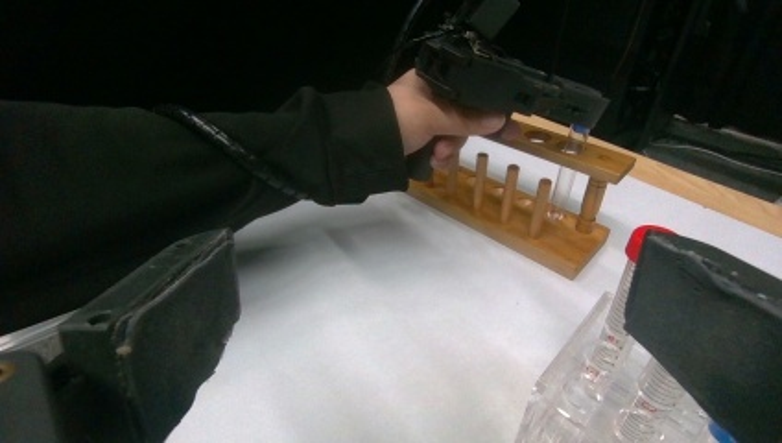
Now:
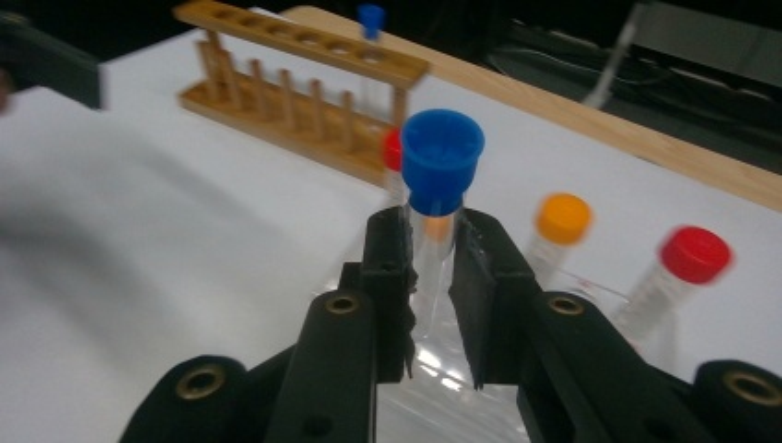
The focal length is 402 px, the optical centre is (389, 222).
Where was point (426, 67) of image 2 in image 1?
[632, 163]
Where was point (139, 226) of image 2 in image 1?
[337, 277]
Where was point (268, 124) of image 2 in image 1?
[453, 201]
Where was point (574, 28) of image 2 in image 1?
[753, 126]
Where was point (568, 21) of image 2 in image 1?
[746, 118]
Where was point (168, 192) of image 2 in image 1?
[362, 251]
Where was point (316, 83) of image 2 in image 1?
[512, 169]
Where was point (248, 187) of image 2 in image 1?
[432, 257]
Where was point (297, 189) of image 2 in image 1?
[479, 265]
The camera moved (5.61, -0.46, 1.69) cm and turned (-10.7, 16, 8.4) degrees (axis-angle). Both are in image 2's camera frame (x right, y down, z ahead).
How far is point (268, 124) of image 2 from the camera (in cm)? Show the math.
In image 1: (453, 201)
Lens distortion: small
With the camera's turn undone = (453, 201) rotated by (10.7, -16, -8.4) degrees = (331, 123)
Shift in x = 331 - 268 = 63 px
Pixels from centre = 331 - 389 = -58 px
Depth = (focal length * move right - pixels from centre * move ahead) / shift = (402 * 5.61 - (-58) * 1.69) / 63 = (2255.22 - (-98.02)) / 63 = 2353.24 / 63 = 37.4 cm
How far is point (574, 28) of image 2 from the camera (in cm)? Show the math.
In image 1: (753, 126)
Lens distortion: small
With the camera's turn undone = (753, 126) rotated by (10.7, -16, -8.4) degrees = (583, 27)
Shift in x = 583 - 574 = 9 px, too small to triangulate
Depth ≈ 194.9 cm
